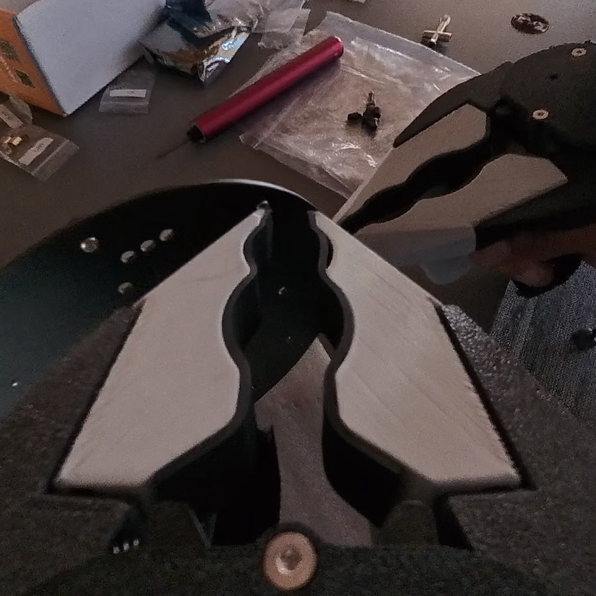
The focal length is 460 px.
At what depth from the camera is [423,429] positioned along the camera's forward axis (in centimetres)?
7.3

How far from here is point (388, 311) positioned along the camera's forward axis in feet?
0.311

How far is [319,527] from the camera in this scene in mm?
230

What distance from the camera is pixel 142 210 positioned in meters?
0.132
